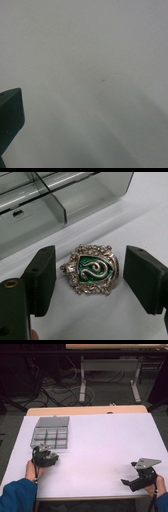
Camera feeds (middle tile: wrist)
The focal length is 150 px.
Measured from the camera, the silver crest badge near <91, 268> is 4 inches away.
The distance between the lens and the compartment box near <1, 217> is 3 inches.
